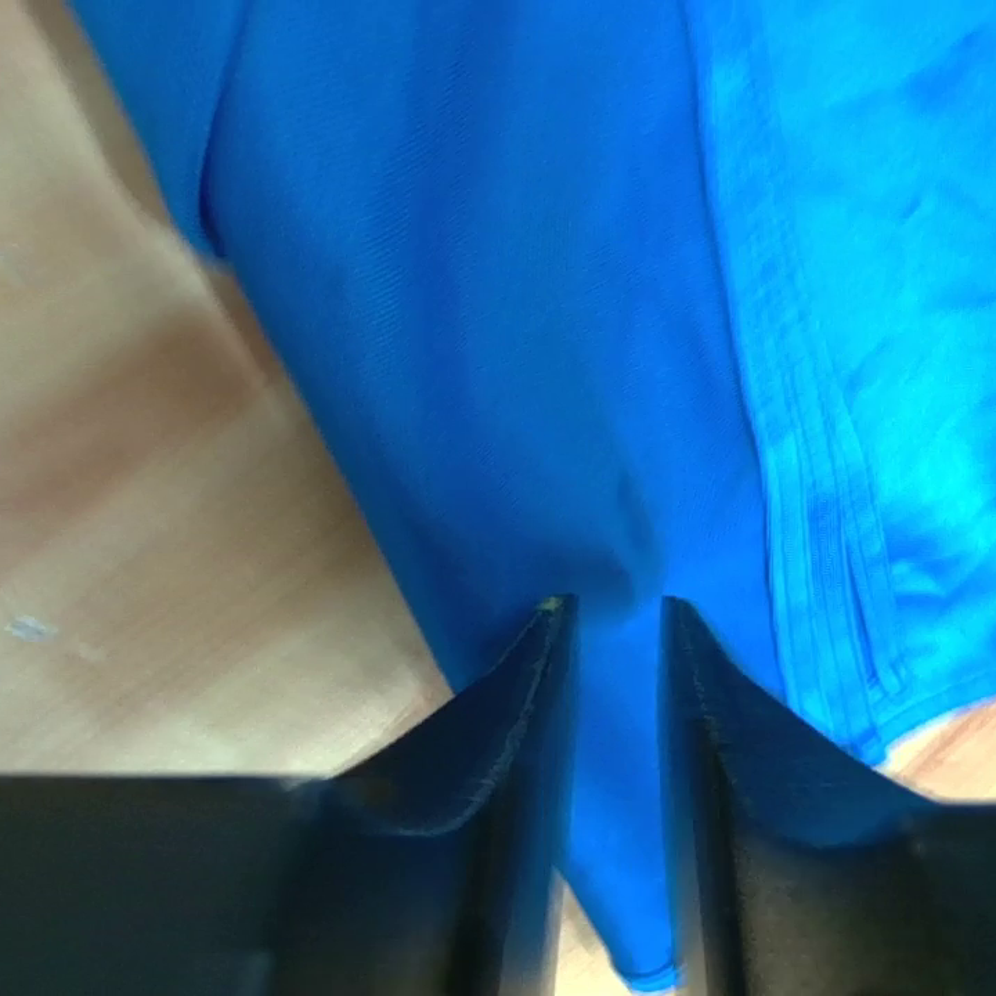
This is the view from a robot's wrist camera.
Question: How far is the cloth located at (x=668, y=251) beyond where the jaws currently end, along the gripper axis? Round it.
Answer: about 4 cm

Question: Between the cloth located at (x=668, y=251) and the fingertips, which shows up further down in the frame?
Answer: the fingertips

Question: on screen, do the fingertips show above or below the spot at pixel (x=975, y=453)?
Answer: below

